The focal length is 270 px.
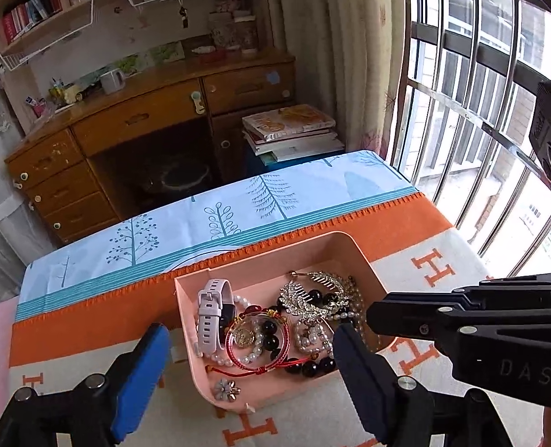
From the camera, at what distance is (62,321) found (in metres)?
0.25

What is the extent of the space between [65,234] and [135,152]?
519 millimetres

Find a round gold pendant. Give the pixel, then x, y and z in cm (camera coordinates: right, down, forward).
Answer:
[241,337], at (-3.1, 10.6, 23.5)

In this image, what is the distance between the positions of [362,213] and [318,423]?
10.22 inches

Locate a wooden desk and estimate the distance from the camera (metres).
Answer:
(161,104), 0.816 metres

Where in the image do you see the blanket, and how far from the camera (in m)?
[294,444], 0.168 m

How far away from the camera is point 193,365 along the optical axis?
181mm

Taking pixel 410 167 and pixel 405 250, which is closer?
pixel 405 250

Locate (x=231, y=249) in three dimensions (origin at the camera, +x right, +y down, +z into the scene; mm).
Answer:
(-53, 31, 322)

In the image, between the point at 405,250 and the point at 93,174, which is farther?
the point at 93,174

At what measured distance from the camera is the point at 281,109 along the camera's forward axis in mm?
866

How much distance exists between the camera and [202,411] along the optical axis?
0.624 ft

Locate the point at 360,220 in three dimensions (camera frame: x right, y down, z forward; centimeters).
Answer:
(11.0, -0.6, 34.1)

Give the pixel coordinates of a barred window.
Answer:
(482, 91)

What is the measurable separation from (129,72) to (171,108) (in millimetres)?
583

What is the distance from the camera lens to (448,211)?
3.864ft

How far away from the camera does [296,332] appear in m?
0.24

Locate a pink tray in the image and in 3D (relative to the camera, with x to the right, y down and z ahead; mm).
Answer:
[354, 250], at (79, 25, 259)

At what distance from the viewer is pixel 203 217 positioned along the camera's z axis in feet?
1.20

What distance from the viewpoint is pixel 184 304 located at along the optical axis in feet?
0.76

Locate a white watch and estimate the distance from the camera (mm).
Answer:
(210, 311), 204 mm

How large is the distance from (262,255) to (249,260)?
0.01 m

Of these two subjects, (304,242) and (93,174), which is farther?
(93,174)
